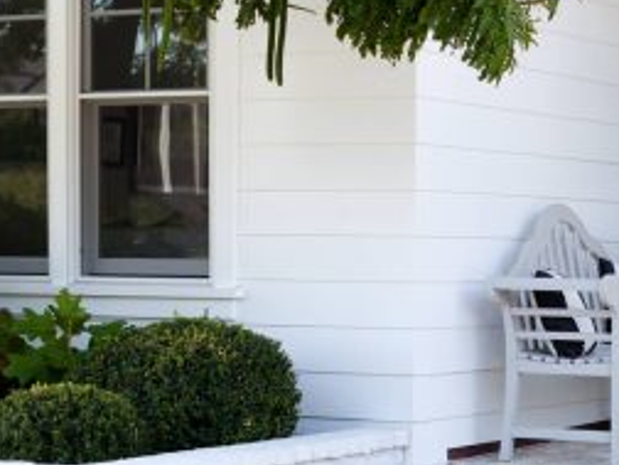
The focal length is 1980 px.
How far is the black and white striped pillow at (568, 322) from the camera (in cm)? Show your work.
Opposite edges: (556, 275), (556, 357)
True size ≈ 32.5 cm
Apparent size = 357 - 275 = 82 px
Depth = focal length * true size / apparent size = 1980 * 32.5 / 82 = 784.8 cm
